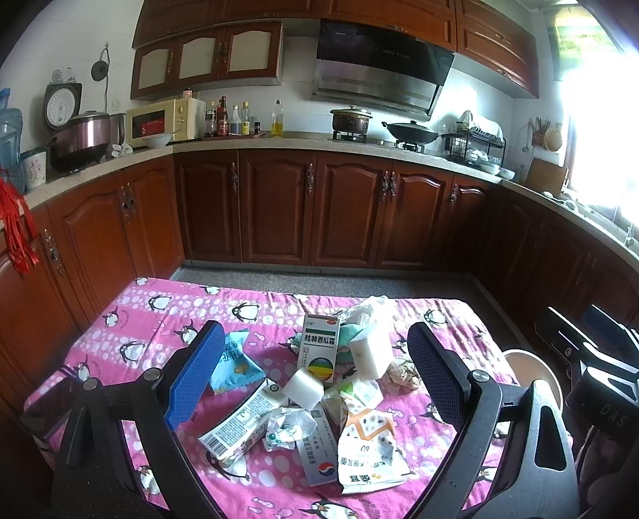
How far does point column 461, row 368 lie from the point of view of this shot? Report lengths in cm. 7.5 centimetres
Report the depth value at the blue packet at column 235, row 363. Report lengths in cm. 31.1 centimetres
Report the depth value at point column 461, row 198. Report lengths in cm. 128.5 centimetres
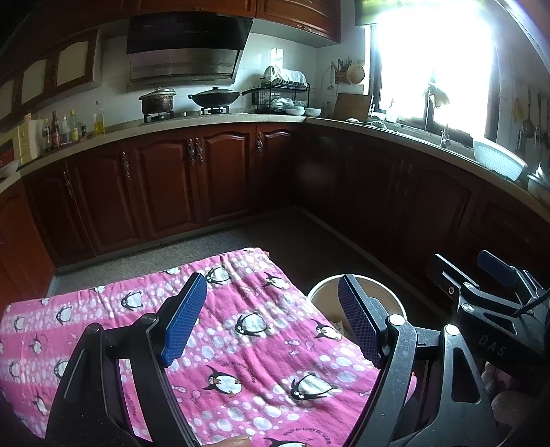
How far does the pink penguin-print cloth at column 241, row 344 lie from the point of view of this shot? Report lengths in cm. 29.1 centimetres
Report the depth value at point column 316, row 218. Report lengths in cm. 164.4 centimetres
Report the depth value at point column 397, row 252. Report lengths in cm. 104.9 centimetres
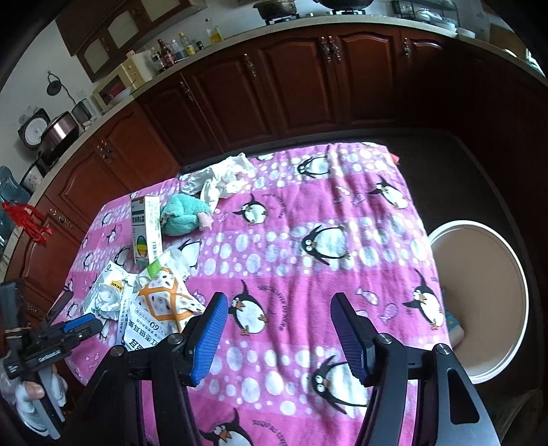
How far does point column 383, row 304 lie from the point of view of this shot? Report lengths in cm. 17.1 centimetres
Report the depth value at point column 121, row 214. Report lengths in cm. 44.0 centimetres
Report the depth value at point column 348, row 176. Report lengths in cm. 26.9 centimetres
